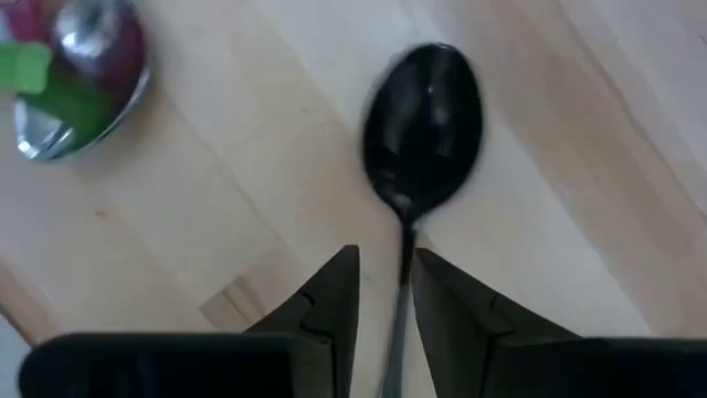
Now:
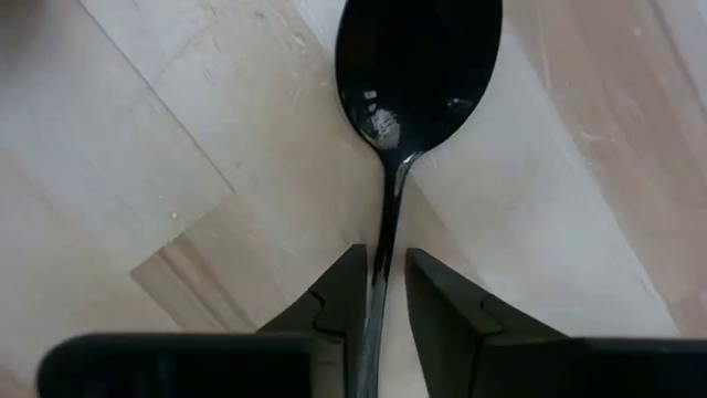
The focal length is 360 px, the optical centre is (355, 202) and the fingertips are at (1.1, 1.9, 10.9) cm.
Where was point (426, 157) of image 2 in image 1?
[437, 215]
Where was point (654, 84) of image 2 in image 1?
[624, 155]
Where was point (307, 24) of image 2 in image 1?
[339, 117]
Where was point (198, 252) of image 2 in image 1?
[252, 291]
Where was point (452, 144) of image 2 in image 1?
[457, 205]
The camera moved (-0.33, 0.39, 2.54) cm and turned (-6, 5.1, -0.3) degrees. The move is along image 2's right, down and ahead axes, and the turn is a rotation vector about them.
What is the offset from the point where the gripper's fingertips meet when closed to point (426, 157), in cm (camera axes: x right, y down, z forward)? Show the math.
Same point in image 1: (437, 215)
Lens distortion: small
With the camera's turn undone = (437, 215) rotated by (6, -5.1, 0.3) degrees = (404, 178)
Parallax in x = 404 − 426 = -22 px
Pixels from centre = 404 − 355 = 49 px
Depth = (focal length × move right − pixels from centre × move ahead) / parallax = (360 × (-0.33) − 49 × 2.54) / (-22) = (-118.8 − 124.46) / (-22) = -243.26 / (-22) = 11.1 cm
Right of the camera = (x − centre x) × depth / focal length = (426 − 355) × 11.1 / 360 = 2.2 cm
Down from the camera = (y − centre y) × depth / focal length = (157 − 202) × 11.1 / 360 = -1.4 cm
Offset = (right, down, depth) − fingertips = (2.2, -1.4, 11.1) − (1.1, 1.9, 10.9) = (1.1, -3.3, 0.2) cm
Between the fingers? no
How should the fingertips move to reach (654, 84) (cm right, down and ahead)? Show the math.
Same point in image 1: (624, 155)
Lens distortion: small
With the camera's turn undone = (624, 155) rotated by (6, -5.1, 0.3) degrees = (582, 121)
Parallax in x = 582 − 654 = -72 px
Pixels from centre = 582 − 355 = 227 px
Depth = (focal length × move right − pixels from centre × move ahead) / parallax = (360 × (-0.33) − 227 × 2.54) / (-72) = (-118.8 − 576.58) / (-72) = -695.38 / (-72) = 9.7 cm
Right of the camera = (x − centre x) × depth / focal length = (654 − 355) × 9.7 / 360 = 8.1 cm
Down from the camera = (y − centre y) × depth / focal length = (84 − 202) × 9.7 / 360 = -3.2 cm
Offset = (right, down, depth) − fingertips = (8.1, -3.2, 9.7) − (1.1, 1.9, 10.9) = (7.0, -5.1, -1.2) cm
Between the fingers? no
